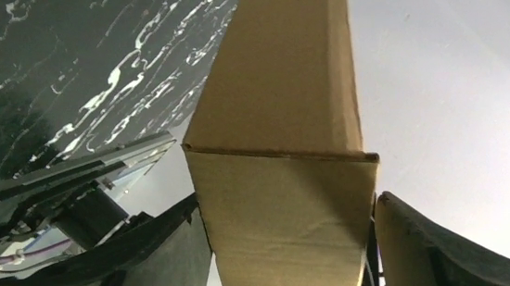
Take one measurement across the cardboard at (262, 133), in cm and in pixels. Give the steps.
True size ≈ 4.7 cm
Edges: (186, 133), (361, 133)
Size in the image = 361 − 186 = 175 px
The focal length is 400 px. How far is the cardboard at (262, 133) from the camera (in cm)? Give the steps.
Distance from the camera = focal length × true size / size in the image = 400 × 4.7 / 175 = 10.7 cm
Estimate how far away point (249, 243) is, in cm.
12.9
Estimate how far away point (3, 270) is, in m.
0.445
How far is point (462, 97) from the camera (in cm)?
71.3
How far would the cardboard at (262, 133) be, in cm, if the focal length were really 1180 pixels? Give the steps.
Distance from the camera = focal length × true size / size in the image = 1180 × 4.7 / 175 = 31.7 cm
